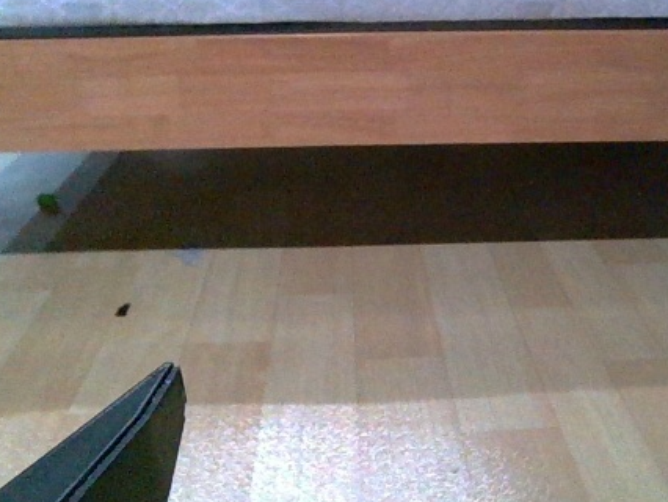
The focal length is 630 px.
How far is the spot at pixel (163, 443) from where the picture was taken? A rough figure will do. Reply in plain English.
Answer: About 9 centimeters from the camera.
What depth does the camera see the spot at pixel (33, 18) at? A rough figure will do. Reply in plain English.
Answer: The spot at pixel (33, 18) sits about 91 centimeters away.
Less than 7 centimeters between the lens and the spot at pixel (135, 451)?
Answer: no
